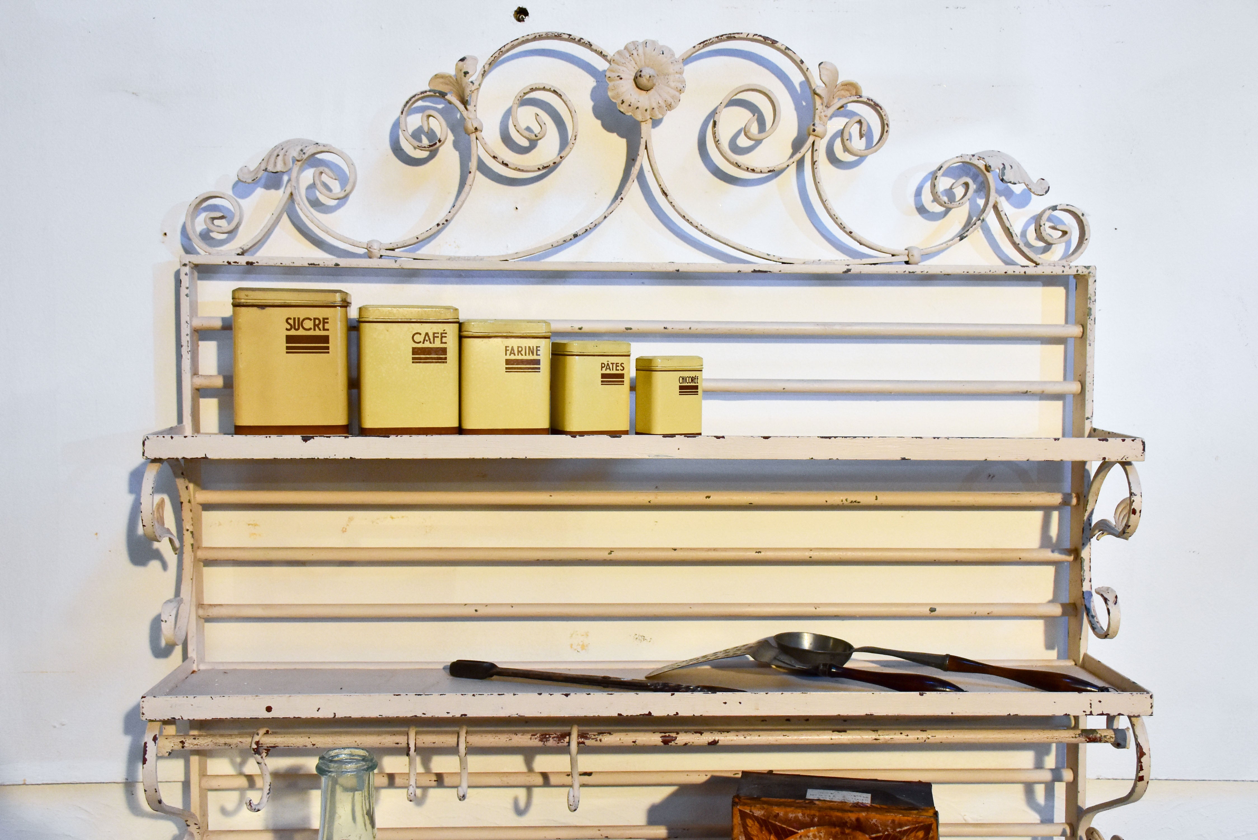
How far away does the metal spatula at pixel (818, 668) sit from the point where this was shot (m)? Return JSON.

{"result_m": 1.256}

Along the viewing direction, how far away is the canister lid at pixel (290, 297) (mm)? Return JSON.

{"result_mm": 1185}

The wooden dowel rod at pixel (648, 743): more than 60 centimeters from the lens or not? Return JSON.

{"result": true}

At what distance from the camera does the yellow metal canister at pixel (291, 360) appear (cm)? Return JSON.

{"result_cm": 118.3}

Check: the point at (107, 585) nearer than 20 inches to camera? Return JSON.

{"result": false}

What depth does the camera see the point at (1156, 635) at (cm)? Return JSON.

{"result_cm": 138.7}

